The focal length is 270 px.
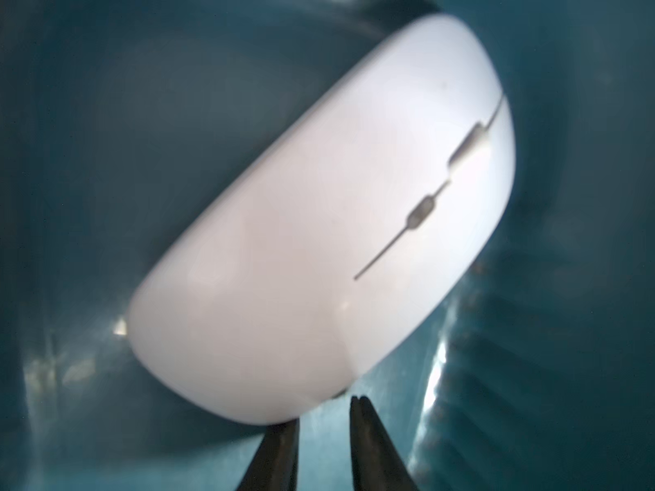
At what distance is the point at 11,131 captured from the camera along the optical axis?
2.04 inches

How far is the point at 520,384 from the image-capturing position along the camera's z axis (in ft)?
0.293

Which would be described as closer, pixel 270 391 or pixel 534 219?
pixel 270 391

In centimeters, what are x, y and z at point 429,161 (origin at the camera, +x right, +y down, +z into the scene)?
(2.3, -1.7, 6.1)

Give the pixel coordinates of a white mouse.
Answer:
(321, 233)

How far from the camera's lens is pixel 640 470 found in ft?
0.214

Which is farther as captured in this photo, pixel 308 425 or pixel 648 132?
pixel 308 425

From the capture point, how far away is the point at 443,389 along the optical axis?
0.113 meters

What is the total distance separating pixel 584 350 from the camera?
0.075m

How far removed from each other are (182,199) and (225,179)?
0.011 meters

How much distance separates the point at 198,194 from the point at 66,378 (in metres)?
0.056

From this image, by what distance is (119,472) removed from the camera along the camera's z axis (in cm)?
7.9

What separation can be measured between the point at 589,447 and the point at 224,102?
0.125 metres

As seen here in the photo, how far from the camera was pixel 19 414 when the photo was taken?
0.065 m

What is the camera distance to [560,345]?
0.263 ft

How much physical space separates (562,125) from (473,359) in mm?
76

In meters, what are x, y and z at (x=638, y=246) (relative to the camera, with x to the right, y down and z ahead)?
(0.074, 0.000, 0.067)
